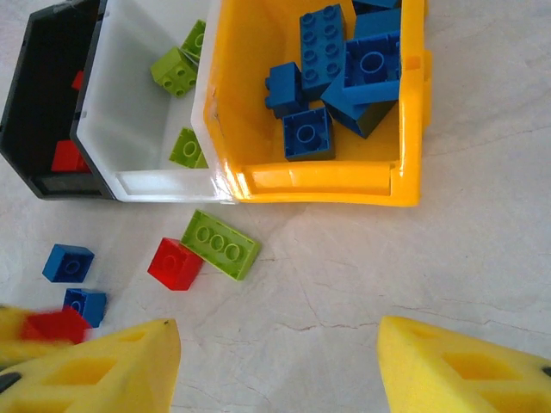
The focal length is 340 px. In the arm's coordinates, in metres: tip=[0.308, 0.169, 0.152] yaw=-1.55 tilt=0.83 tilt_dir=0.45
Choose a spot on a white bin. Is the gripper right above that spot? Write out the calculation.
White bin: at (129, 103)
Where the gripper would land: (367, 317)
Error right in the image ≈ -0.175 m
Error up in the image ≈ 0.175 m
Image right, in the arm's axes = (cos(yaw), sin(yaw)) = (cos(-1.55), sin(-1.55)) = (0.021, -1.000)
Image up, in the arm's axes = (-sin(yaw), cos(yaw)) = (1.000, 0.021)
Move = error right × image right + error up × image up = -0.175 × (0.021, -1.000) + 0.175 × (1.000, 0.021) = (0.171, 0.179) m
New position = tip + move = (0.308, 0.169) + (0.171, 0.179) = (0.479, 0.348) m
Length of the move = √(0.171² + 0.179²) = 0.248 m
Lined up (within 0.02 m)? 0.248 ≥ 0.02, so no
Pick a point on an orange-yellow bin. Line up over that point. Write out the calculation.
Orange-yellow bin: at (327, 181)
Where the gripper would land: (367, 317)
Error right in the image ≈ -0.009 m
Error up in the image ≈ 0.080 m
Image right, in the arm's axes = (cos(yaw), sin(yaw)) = (cos(-1.55), sin(-1.55)) = (0.021, -1.000)
Image up, in the arm's axes = (-sin(yaw), cos(yaw)) = (1.000, 0.021)
Move = error right × image right + error up × image up = -0.009 × (0.021, -1.000) + 0.080 × (1.000, 0.021) = (0.080, 0.011) m
New position = tip + move = (0.308, 0.169) + (0.080, 0.011) = (0.388, 0.180) m
Length of the move = √(0.080² + 0.011²) = 0.081 m
Lined up already (within 0.02 m)? 0.081 ≥ 0.02, so no
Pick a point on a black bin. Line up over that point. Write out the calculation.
Black bin: at (34, 120)
Where the gripper would land: (367, 317)
Error right in the image ≈ -0.298 m
Error up in the image ≈ 0.185 m
Image right, in the arm's axes = (cos(yaw), sin(yaw)) = (cos(-1.55), sin(-1.55)) = (0.021, -1.000)
Image up, in the arm's axes = (-sin(yaw), cos(yaw)) = (1.000, 0.021)
Move = error right × image right + error up × image up = -0.298 × (0.021, -1.000) + 0.185 × (1.000, 0.021) = (0.179, 0.302) m
New position = tip + move = (0.308, 0.169) + (0.179, 0.302) = (0.487, 0.471) m
Length of the move = √(0.179² + 0.302²) = 0.351 m
Lined up already (within 0.02 m)? 0.351 ≥ 0.02, so no
